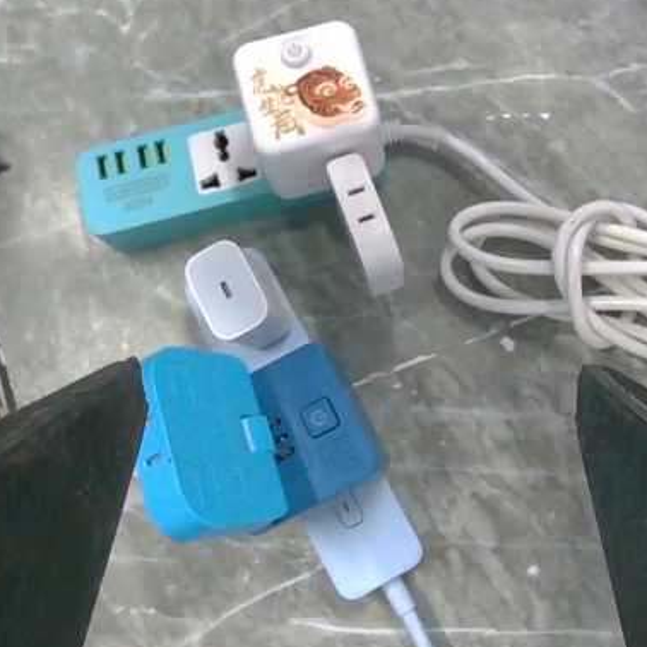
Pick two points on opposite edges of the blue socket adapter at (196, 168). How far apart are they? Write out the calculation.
Real size ~ 5.5 cm
Endpoints: (185, 125), (211, 228)
Apparent size = sqrt((211 - 185)**2 + (228 - 125)**2) = 106 px
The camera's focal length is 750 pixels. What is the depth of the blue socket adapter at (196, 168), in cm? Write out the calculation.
Depth = focal length * real size / apparent size = 750 * 5.5 / 106 = 38.9 cm
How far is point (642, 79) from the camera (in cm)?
41.1
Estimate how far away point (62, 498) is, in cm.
11.3
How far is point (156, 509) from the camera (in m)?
0.23
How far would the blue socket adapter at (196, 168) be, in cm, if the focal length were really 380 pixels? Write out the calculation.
Depth = focal length * real size / apparent size = 380 * 5.5 / 106 = 19.7 cm
